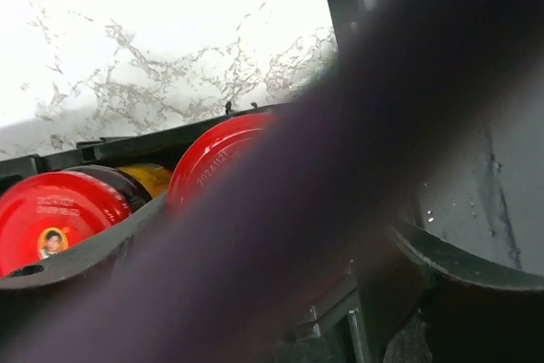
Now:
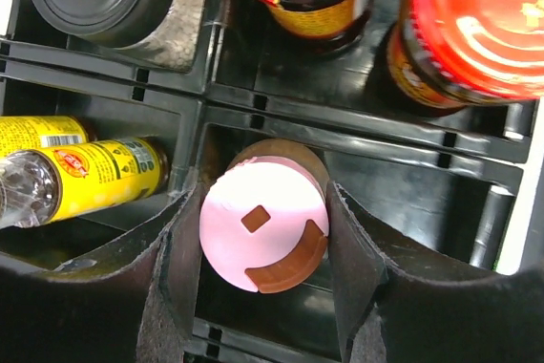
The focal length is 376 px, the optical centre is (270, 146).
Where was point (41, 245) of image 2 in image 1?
out of view
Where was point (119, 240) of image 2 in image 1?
on the gripper
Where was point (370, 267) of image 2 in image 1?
on the gripper
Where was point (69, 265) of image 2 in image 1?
on the gripper
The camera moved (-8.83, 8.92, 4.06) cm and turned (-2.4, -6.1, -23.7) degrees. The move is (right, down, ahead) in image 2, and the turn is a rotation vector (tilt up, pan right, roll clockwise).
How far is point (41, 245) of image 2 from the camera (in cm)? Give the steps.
Same point in image 1: out of view, so can't triangulate
Depth ≈ 24.1 cm
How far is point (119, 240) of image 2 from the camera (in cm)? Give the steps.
Same point in image 1: it moves with the camera, so can't triangulate
Depth ≈ 9.2 cm
